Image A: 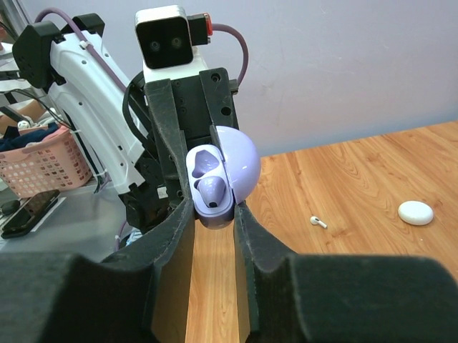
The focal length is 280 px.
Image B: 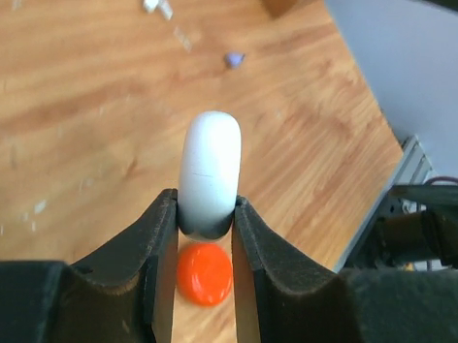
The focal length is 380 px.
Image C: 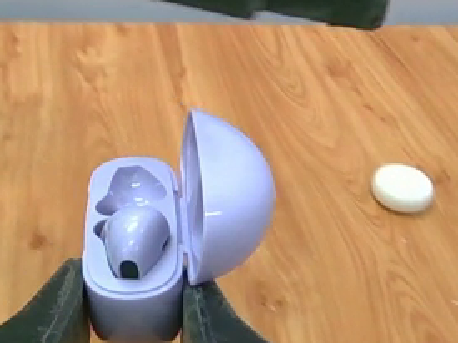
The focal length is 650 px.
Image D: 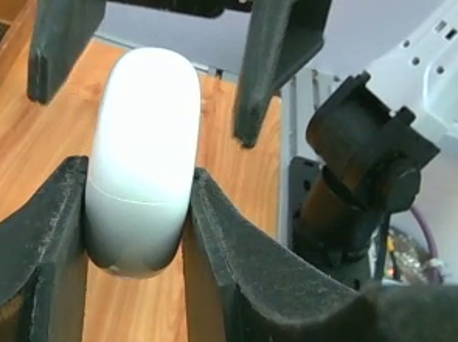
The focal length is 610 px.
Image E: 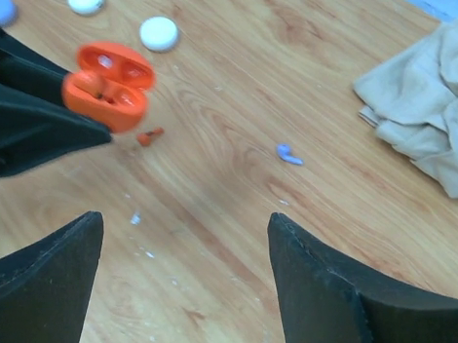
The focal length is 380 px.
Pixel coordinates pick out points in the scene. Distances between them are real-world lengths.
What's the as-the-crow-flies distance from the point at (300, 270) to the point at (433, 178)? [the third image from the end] About 7.1 inches, straight-line.
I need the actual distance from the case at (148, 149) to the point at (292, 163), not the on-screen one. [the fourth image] They're about 20.5 inches apart.
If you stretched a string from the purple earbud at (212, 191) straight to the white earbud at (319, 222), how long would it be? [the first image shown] Best guess: 16.3 inches.
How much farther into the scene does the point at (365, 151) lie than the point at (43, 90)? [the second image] 12.6 inches, approximately.
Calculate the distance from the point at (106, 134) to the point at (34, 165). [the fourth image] I get 16.8 inches.
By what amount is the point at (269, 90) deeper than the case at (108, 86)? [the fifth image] About 10.2 inches further away.
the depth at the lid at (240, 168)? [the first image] Approximately 5.2 inches.
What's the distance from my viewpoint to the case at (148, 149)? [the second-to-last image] About 4.5 inches.
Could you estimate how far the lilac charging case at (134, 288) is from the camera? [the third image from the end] The lilac charging case at (134, 288) sits about 4.8 inches away.
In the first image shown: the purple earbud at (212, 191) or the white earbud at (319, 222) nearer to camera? The purple earbud is closer.
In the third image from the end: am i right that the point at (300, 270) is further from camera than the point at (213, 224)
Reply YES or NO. YES.
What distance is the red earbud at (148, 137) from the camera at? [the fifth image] It's 17.1 inches away.
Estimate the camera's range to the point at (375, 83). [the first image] 27.3 inches or so.
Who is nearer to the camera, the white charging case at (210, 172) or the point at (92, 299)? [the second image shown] It's the point at (92, 299).
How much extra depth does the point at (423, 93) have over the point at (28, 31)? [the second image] It's 17.9 inches deeper.
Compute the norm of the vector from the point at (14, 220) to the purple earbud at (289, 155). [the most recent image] Close to 12.2 inches.
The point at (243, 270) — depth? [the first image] Depth: 3.0 inches.
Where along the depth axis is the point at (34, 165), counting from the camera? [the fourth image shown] Estimated at 20.3 inches.
